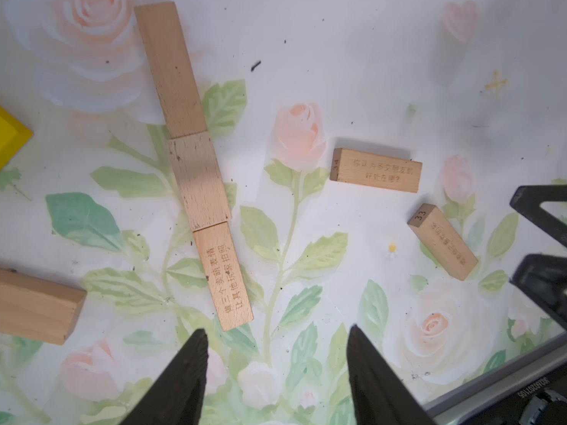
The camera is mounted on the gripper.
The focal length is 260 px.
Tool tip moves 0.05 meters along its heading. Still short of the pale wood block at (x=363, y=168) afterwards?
yes
